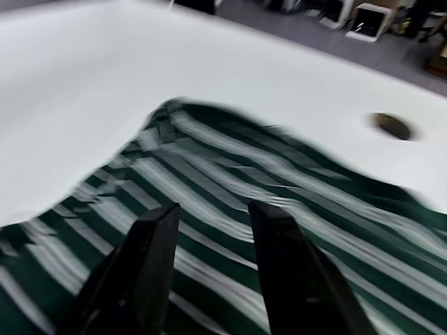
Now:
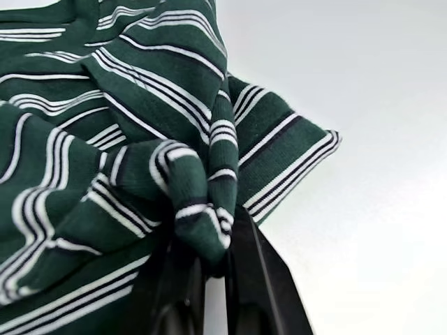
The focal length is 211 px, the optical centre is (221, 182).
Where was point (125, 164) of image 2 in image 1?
moved
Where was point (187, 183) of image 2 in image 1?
moved
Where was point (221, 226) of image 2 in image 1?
moved
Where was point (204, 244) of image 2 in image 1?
moved
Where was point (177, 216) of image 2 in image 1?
moved
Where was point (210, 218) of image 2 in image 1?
moved
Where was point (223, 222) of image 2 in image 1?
moved
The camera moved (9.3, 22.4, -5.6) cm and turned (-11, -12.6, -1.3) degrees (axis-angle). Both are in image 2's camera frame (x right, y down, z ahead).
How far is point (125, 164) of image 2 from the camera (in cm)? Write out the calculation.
In image 1: it moved, so can't triangulate
Depth ≈ 7.4 cm
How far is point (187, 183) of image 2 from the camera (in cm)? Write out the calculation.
In image 1: it moved, so can't triangulate
Depth ≈ 6.2 cm
